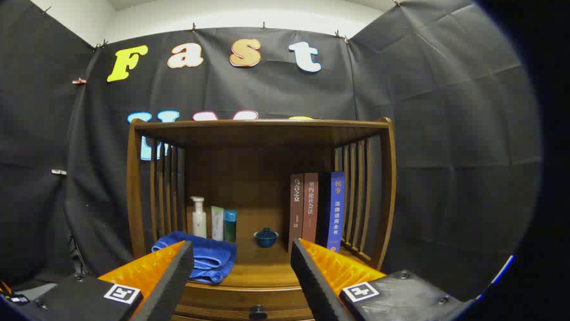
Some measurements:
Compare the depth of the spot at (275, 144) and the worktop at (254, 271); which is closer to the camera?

worktop at (254, 271)

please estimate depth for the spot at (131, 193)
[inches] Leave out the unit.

12.9

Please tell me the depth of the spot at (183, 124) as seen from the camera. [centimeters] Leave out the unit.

36.6

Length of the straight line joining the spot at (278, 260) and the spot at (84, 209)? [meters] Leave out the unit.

1.248

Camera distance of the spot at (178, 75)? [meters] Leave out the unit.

1.076

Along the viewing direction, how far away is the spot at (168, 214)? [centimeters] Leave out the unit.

51.7

